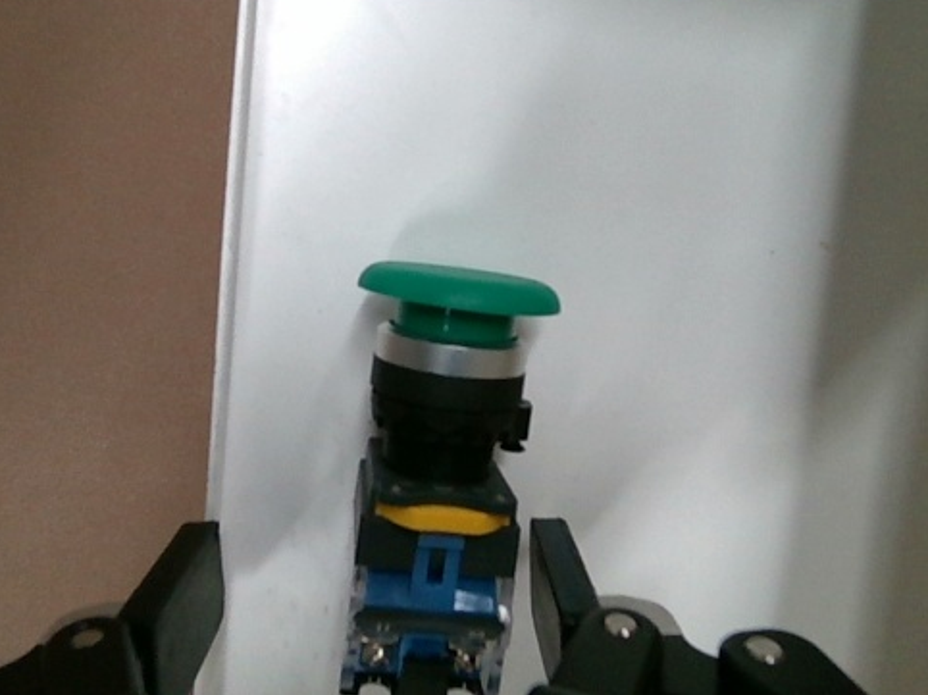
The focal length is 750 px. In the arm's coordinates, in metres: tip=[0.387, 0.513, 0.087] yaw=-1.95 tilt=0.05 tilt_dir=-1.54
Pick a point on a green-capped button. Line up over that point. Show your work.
Green-capped button: at (449, 455)
Where the gripper would land: (375, 553)
Offset right in the image ≈ 0.015 m
Offset up in the image ≈ 0.031 m
Image right, in the arm's axes = (cos(yaw), sin(yaw)) = (cos(-1.95), sin(-1.95)) = (-0.370, -0.929)
Image up, in the arm's axes = (-sin(yaw), cos(yaw)) = (0.929, -0.370)
Move = offset right · image right + offset up · image up = 0.015 · (-0.370, -0.929) + 0.031 · (0.929, -0.370) = (0.023, -0.025) m
Target = tip + move = (0.387, 0.513) + (0.023, -0.025) = (0.410, 0.488) m
Length of the move = √(0.023² + (-0.025)²) = 0.034 m
Lined up before the move (within 0.02 m)? 0.034 ≥ 0.02, so no
